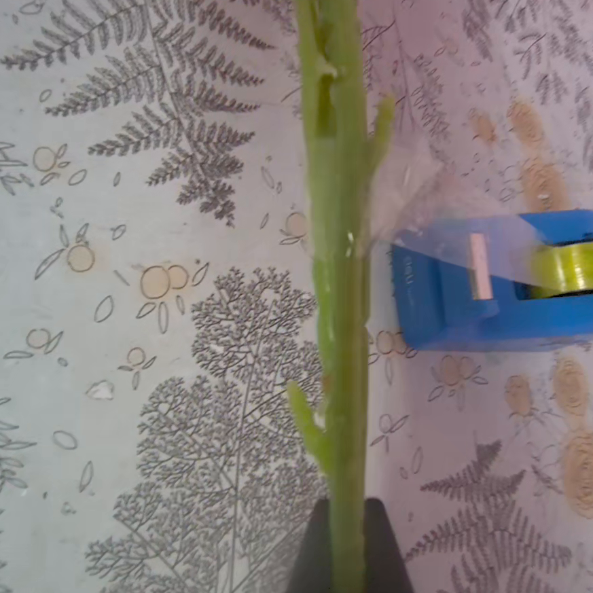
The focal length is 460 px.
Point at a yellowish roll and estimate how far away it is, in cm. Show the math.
Position in the image: (590, 265)
Edge pixels: (579, 243), (583, 292)
Size in pixels = sqrt((583 - 579)^2 + (292 - 243)^2) = 49 px
Actual size: about 2.0 cm
Depth = focal length * actual size / size in pixels = 460 * 2.0 / 49 = 18.8 cm
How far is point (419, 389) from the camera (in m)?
0.206
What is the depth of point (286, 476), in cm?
17.0
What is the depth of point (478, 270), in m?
0.179
